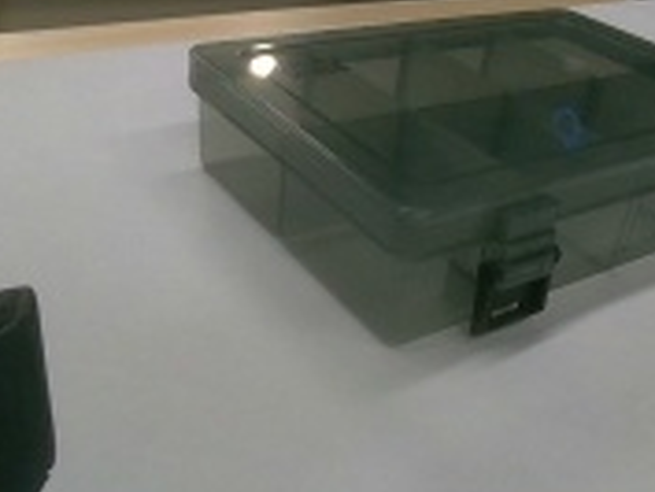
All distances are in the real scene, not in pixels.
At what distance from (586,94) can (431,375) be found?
0.154 meters

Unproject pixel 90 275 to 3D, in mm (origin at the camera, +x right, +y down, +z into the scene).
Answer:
(-71, 9, 245)

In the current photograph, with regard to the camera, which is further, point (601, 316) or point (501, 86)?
point (501, 86)

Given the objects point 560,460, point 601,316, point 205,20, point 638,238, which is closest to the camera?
point 560,460

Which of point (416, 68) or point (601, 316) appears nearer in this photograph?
point (601, 316)

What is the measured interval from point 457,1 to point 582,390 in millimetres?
480

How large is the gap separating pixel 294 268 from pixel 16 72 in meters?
0.191

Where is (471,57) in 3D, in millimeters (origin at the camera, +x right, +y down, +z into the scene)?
(63, -81, 348)

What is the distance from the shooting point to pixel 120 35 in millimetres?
492

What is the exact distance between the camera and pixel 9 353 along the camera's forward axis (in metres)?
0.083

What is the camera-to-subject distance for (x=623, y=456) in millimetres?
200

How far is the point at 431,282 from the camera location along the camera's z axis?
0.719ft

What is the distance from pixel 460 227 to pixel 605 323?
0.071 m

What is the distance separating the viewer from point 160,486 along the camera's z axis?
180 millimetres

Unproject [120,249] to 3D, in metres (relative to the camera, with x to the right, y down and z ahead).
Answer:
(-0.066, 0.001, 0.258)

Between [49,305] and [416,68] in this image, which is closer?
[49,305]

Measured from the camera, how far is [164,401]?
7.95 inches

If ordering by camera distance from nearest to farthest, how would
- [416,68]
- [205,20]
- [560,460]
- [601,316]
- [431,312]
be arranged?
[560,460]
[431,312]
[601,316]
[416,68]
[205,20]

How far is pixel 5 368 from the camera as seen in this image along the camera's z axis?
0.082 meters

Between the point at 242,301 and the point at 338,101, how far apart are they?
7.4 cm

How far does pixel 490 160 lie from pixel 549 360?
6.1 centimetres

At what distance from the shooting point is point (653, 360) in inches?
9.22

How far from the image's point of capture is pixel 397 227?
0.669 ft
